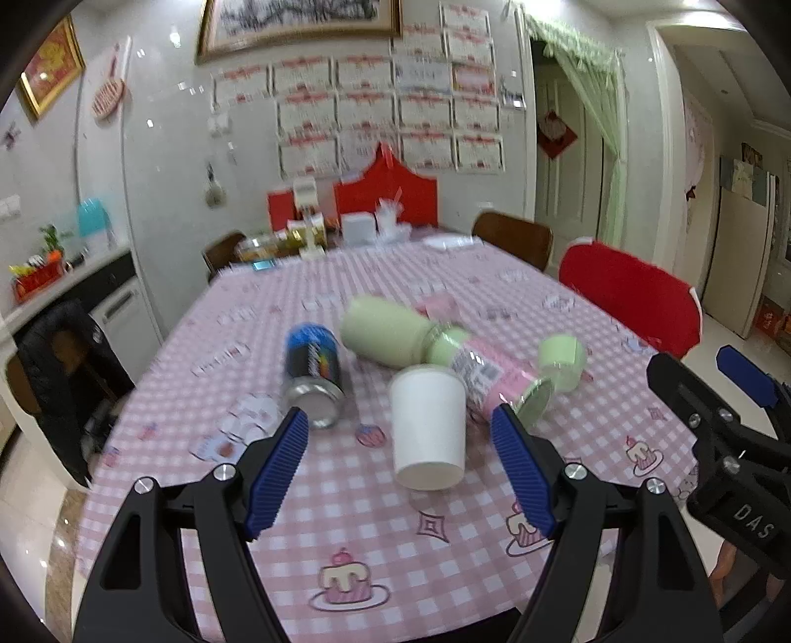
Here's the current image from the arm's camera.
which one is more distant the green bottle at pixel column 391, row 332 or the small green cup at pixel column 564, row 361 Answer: green bottle
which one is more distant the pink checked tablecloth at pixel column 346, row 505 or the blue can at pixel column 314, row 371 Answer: blue can
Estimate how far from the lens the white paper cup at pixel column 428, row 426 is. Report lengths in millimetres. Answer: 224
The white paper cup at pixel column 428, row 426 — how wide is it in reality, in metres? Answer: 0.060
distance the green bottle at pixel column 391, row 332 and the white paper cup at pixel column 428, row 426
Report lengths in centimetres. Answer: 14.5
